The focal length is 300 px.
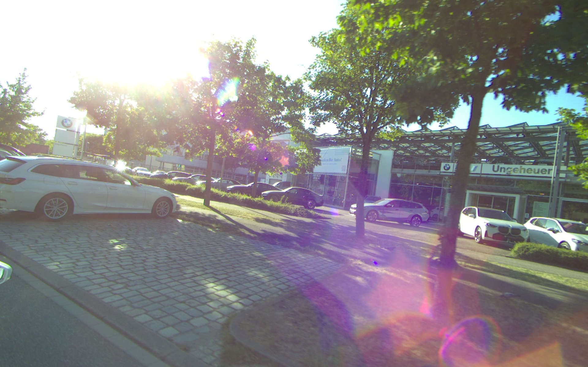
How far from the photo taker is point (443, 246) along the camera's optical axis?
405 centimetres

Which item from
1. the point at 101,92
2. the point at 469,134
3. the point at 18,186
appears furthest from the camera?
the point at 101,92

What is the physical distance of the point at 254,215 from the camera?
42.9 feet

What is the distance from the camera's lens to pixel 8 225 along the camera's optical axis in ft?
20.5

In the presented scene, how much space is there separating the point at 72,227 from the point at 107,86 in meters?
13.2

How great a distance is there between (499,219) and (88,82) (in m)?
23.7

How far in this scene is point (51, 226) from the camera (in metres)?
6.63

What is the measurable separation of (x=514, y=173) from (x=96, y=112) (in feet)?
97.7

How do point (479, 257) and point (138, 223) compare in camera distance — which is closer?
point (138, 223)

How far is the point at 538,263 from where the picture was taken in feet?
33.3

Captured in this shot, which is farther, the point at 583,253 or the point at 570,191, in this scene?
the point at 570,191

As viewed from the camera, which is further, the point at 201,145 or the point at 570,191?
the point at 570,191

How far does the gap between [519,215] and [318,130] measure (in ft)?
66.2

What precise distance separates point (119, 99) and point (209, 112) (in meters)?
8.79

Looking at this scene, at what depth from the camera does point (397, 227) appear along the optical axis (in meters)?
16.9

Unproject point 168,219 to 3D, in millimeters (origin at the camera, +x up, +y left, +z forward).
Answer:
(-854, 4088, 9771)

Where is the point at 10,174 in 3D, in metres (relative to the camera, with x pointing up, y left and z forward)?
(0.36, 6.08, 6.45)

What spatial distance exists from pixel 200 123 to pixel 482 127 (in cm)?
1369

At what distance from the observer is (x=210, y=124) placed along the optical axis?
14514 mm

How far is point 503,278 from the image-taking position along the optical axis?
720 centimetres

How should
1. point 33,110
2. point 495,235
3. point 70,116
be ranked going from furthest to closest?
point 70,116, point 33,110, point 495,235

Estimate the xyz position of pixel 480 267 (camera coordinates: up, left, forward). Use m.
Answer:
(-1.97, -4.98, 8.12)

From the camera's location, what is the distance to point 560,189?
70.1 ft
